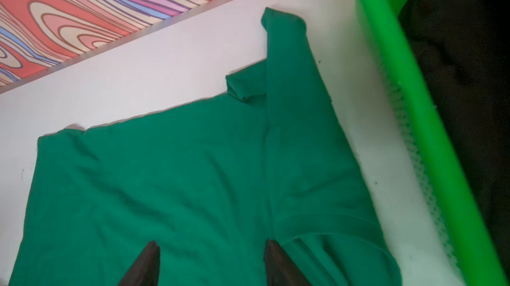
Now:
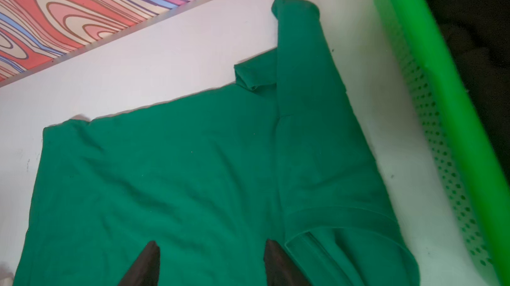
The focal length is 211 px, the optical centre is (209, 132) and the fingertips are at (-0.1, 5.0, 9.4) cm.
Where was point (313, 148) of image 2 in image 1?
[301, 156]
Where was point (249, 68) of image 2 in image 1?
[240, 78]
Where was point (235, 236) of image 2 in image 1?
[228, 243]
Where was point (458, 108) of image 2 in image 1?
[427, 123]
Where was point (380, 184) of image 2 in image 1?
[364, 191]
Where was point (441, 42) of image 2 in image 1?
[412, 61]
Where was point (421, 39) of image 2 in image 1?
[394, 57]
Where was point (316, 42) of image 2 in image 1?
[303, 55]
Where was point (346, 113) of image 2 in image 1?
[332, 123]
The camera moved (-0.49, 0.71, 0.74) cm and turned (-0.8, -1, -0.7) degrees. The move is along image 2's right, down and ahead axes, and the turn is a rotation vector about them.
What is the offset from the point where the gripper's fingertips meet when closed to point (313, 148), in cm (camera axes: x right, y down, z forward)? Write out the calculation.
In image 1: (301, 156)
Lens distortion: small
Without the rotation = (301, 156) rotated by (0.8, 1, 0.7) degrees = (305, 154)
Disparity in x = 305 - 313 = -8 px, too small to triangulate
Depth ≈ 21.4 cm
Right of the camera = (x - centre x) * depth / focal length = (313 - 209) * 21.4 / 211 = 10.5 cm
Down from the camera = (y - centre y) * depth / focal length = (148 - 132) * 21.4 / 211 = 1.6 cm
From the fingertips = (right, down, depth) - fingertips = (10.5, 1.6, 21.4) - (-0.1, 5.0, 9.4) = (10.6, -3.4, 12.0) cm
Between the fingers? no
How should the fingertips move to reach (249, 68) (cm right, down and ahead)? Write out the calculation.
In image 1: (240, 78)
Lens distortion: small
Without the rotation = (240, 78) rotated by (0.8, 1, 0.7) degrees = (245, 75)
Disparity in y = 75 - 68 = 7 px, too small to triangulate
Depth ≈ 27.3 cm
Right of the camera ≈ 5.3 cm
Down from the camera ≈ -7.9 cm
From the fingertips = (right, down, depth) - fingertips = (5.3, -7.9, 27.3) - (-0.1, 5.0, 9.4) = (5.4, -12.9, 17.9) cm
Between the fingers? no
